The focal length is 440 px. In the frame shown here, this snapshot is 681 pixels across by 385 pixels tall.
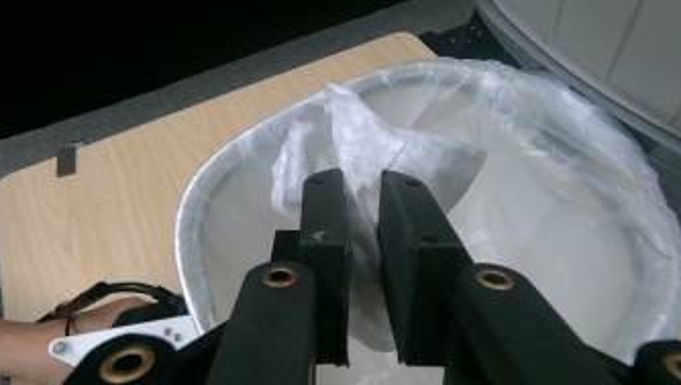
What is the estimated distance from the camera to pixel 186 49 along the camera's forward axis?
124.4 cm

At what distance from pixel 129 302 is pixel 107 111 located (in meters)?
1.30

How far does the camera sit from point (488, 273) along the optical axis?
7.1 cm

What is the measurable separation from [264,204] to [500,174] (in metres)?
0.14

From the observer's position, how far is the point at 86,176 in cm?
50.9

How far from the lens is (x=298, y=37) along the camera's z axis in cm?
147.5

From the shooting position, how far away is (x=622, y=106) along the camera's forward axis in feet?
0.70

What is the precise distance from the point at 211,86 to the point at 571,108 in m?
1.44

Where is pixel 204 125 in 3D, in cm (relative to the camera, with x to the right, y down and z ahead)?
(-17.5, -8.7, 55.9)

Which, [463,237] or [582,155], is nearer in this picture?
[582,155]

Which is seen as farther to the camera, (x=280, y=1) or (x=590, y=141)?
(x=280, y=1)

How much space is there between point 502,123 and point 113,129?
4.683ft

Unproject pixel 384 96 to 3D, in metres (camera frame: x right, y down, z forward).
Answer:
(0.025, -0.057, 0.261)

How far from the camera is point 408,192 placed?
0.10m

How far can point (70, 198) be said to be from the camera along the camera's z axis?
1.611 feet

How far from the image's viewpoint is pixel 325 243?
0.08m

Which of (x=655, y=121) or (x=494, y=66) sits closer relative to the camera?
(x=655, y=121)
